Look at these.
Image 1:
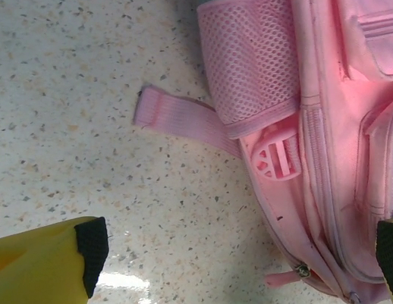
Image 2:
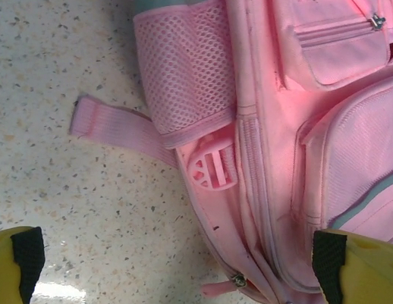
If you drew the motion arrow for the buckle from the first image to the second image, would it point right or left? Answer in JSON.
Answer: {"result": "left"}
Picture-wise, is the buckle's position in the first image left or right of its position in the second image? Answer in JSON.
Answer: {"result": "right"}
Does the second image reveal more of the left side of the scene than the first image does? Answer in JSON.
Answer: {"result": "no"}
